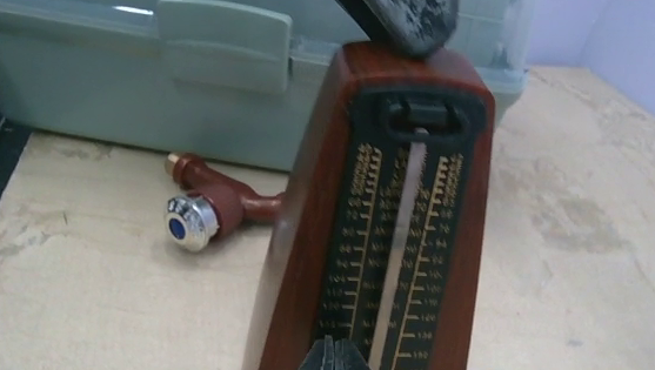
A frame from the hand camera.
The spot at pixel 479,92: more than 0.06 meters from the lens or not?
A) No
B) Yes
B)
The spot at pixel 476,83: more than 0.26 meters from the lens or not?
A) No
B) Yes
A)
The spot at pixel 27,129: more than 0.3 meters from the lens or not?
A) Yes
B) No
A)
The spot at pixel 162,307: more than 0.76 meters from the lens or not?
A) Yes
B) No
B)
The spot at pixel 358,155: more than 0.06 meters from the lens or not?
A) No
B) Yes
B)
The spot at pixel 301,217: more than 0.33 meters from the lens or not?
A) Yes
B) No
B)
